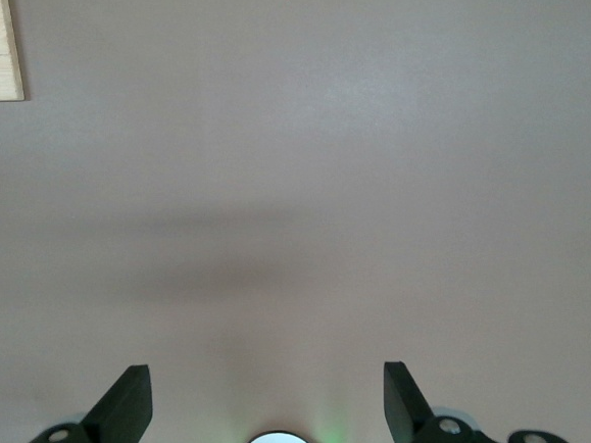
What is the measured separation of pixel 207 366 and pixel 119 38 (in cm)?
56.2

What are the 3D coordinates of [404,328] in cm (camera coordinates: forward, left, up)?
(68.0, -18.9, -18.5)

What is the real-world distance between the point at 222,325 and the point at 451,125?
502mm

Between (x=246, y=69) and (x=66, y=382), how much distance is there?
2.117ft

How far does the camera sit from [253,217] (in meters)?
0.65

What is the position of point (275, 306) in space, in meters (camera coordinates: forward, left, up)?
(0.679, 0.035, -0.147)

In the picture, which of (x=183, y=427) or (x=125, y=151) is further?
(x=183, y=427)

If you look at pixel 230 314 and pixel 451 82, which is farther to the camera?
pixel 230 314

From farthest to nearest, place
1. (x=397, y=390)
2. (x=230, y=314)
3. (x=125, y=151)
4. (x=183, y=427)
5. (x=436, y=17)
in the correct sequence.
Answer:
1. (x=183, y=427)
2. (x=230, y=314)
3. (x=125, y=151)
4. (x=436, y=17)
5. (x=397, y=390)

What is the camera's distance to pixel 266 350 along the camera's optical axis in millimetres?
696

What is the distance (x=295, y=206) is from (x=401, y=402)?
52.7 cm

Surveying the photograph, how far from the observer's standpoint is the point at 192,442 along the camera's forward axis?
740 mm

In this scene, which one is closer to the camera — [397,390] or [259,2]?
[397,390]

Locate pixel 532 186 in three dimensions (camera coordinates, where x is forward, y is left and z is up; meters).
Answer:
(0.625, -0.376, 0.056)

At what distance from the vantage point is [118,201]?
649 millimetres

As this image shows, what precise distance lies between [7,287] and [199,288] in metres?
0.34

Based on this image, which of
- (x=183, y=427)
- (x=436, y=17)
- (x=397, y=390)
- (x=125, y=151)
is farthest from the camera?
(x=183, y=427)

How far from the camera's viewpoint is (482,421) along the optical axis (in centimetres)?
71.2

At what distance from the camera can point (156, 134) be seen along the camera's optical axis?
2.052ft

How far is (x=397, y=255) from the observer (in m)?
0.65

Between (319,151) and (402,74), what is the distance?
0.17 metres

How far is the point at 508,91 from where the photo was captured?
0.60m

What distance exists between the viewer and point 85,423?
0.377 feet
